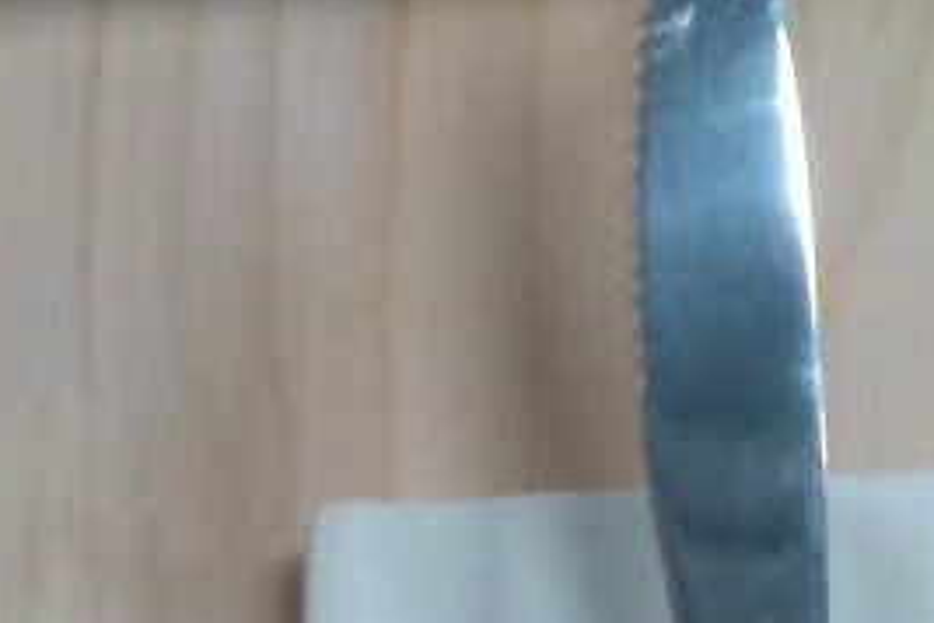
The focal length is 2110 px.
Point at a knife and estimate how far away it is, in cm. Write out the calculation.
Pixel: (725, 225)
Endpoints: (646, 396), (821, 388)
Size in the image = √((821 - 646)² + (396 - 388)²) = 175 px
Physical size ≈ 1.4 cm
Depth = focal length × physical size / size in the image = 2110 × 1.4 / 175 = 16.9 cm
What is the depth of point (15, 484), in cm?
25.3
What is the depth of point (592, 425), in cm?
24.7
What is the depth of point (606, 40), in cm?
26.3
